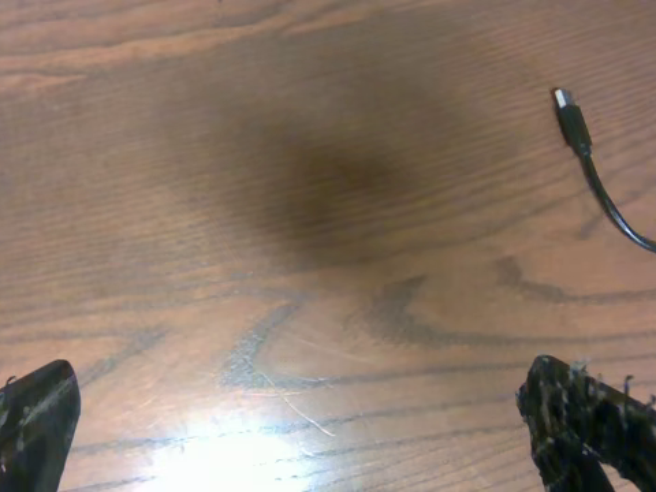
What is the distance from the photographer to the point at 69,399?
0.087 m

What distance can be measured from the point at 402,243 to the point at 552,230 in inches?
3.66

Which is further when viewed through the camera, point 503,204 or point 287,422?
point 503,204

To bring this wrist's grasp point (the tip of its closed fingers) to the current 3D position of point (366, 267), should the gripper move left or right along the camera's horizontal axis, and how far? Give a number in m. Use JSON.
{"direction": "right", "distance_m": 0.031}

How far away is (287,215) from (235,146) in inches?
2.26

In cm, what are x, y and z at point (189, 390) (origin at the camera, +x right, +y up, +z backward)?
(-8.2, -8.5, -25.6)

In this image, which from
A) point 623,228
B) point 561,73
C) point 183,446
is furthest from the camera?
point 561,73

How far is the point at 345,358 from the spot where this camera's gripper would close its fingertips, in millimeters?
173

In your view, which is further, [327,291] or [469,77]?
[469,77]

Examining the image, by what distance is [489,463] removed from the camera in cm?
25.7

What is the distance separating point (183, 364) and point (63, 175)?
147 millimetres

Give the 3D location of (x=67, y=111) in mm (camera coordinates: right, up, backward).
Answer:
(-176, 91, -285)

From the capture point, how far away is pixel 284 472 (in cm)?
25.0

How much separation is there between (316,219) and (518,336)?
139 mm

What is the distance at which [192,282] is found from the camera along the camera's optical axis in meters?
0.267

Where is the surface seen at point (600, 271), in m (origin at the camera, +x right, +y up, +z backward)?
(0.164, -0.015, -0.280)

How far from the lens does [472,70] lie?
30.1 cm

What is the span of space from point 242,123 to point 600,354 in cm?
25.9

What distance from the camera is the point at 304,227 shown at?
277 mm

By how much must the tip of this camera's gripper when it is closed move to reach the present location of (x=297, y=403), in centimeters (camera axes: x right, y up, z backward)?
(-1.0, -5.7, -16.3)

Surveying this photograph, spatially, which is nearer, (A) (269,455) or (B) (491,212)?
(A) (269,455)

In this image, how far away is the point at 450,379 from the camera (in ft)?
0.866

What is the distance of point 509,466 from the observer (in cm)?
25.7

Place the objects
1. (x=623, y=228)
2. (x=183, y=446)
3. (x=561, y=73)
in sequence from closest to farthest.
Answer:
(x=183, y=446)
(x=623, y=228)
(x=561, y=73)

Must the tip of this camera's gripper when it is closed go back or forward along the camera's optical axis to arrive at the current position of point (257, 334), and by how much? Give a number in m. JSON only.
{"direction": "forward", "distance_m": 0.169}

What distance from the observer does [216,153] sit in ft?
0.929

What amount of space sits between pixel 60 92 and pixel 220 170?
0.415 ft
